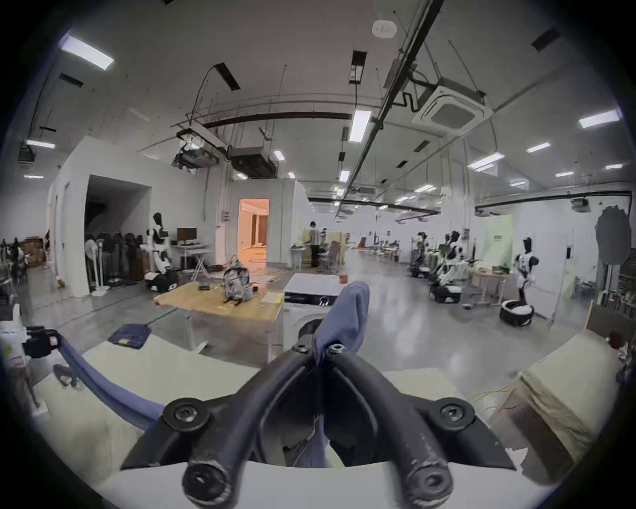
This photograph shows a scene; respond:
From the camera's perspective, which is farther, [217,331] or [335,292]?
[217,331]

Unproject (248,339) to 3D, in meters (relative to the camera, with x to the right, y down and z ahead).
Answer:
(-0.851, 1.030, 2.050)

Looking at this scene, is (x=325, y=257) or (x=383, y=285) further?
(x=325, y=257)

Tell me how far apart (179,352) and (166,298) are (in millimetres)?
556

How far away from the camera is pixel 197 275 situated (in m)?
4.354

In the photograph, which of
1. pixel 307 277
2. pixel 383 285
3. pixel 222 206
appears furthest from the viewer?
pixel 222 206

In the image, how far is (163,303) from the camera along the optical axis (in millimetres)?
1030

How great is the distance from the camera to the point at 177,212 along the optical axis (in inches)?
174.51

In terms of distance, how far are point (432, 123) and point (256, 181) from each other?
5599 mm

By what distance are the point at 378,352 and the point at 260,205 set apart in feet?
19.708

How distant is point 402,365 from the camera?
1673 millimetres

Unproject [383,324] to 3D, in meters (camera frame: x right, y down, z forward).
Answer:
(1.023, 1.083, 2.693)

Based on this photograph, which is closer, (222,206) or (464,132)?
(464,132)

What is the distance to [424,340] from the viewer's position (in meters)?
2.111

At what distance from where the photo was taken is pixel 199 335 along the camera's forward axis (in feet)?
6.192

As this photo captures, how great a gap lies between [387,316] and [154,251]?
4.512 meters

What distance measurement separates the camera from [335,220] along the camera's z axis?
25.182 feet

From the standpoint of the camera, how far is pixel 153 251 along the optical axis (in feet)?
8.994

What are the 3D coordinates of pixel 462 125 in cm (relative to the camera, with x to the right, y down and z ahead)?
(236.9, -211.7, 199.0)

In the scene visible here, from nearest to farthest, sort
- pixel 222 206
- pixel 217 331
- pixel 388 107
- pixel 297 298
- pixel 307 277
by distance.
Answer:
pixel 297 298 < pixel 307 277 < pixel 217 331 < pixel 388 107 < pixel 222 206

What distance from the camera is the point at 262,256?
6.553 meters

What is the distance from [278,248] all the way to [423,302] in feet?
15.453

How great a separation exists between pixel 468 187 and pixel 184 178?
936.6 centimetres
